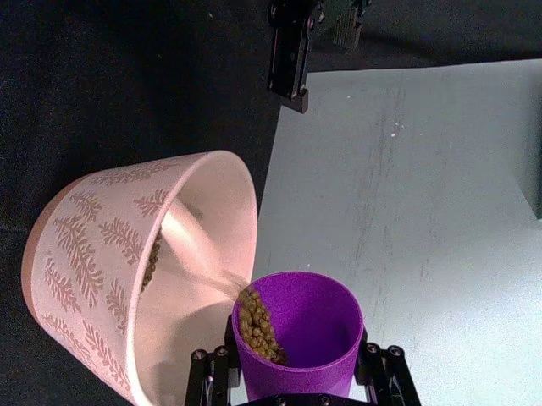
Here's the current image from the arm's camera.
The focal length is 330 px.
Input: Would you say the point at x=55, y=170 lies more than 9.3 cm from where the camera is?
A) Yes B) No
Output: A)
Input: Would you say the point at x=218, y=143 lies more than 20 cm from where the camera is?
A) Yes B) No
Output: A)
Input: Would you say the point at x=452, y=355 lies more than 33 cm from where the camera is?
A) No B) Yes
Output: B)
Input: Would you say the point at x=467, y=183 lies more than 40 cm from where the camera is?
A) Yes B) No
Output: A)
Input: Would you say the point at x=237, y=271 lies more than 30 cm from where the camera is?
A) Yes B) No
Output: B)
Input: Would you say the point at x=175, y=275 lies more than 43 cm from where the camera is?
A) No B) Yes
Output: A)
